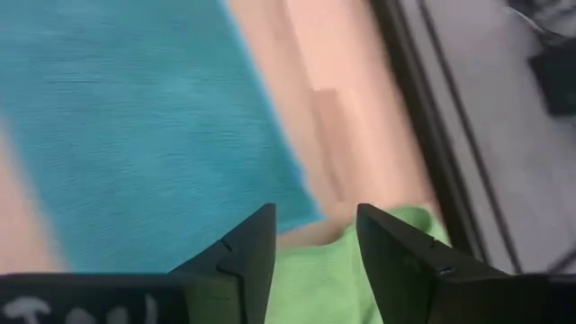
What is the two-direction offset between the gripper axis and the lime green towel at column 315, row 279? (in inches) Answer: You'd move 0.2 inches right and 3.0 inches down.
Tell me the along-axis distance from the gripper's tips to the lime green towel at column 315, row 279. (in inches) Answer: 1.9 inches in the pointing direction.
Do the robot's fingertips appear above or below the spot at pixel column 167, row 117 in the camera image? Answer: In the camera image, the robot's fingertips are below the spot at pixel column 167, row 117.
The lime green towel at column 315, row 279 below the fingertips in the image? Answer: Yes.
